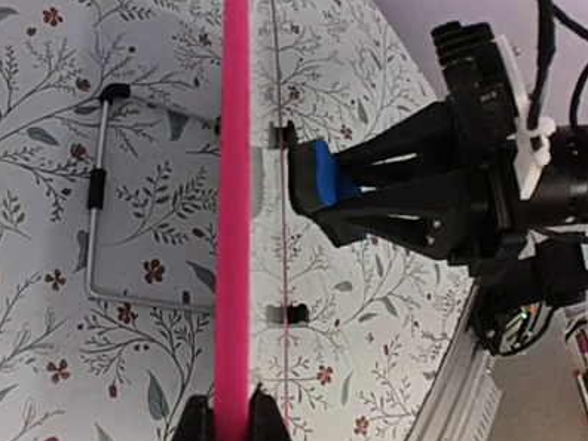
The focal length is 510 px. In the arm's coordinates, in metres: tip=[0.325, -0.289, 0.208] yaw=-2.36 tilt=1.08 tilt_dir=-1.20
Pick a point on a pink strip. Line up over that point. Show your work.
Pink strip: pixel (230, 394)
Spot straight below the gripper: (9, 397)
Gap right in the picture ≈ -0.008 m (measured parallel to the ground, though from here the point appears right of the landing spot)
Gap up in the picture ≈ 0.004 m
Picture right, in the arm's axes = (cos(yaw), sin(yaw)) = (cos(-2.36), sin(-2.36)) = (-0.710, -0.704)
Picture up, in the arm's axes = (-sin(yaw), cos(yaw)) = (0.704, -0.710)
Move = gap right × picture right + gap up × picture up = -0.008 × (-0.710, -0.704) + 0.004 × (0.704, -0.710) = (0.008, 0.003) m
New position = tip + move = (0.325, -0.289) + (0.008, 0.003) = (0.333, -0.286) m
Distance to move = √(0.008² + 0.003²) = 0.009 m
Lined up before the move (within 0.02 m)? 0.009 < 0.02, so yes
